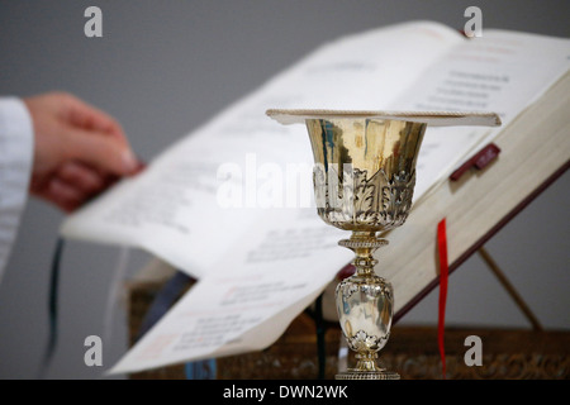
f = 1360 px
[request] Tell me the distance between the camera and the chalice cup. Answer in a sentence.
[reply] The distance between the lens and the chalice cup is 92.7cm.
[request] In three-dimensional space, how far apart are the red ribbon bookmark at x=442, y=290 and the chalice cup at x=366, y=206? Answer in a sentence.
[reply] The distance separating the red ribbon bookmark at x=442, y=290 and the chalice cup at x=366, y=206 is roughly 13.7cm.
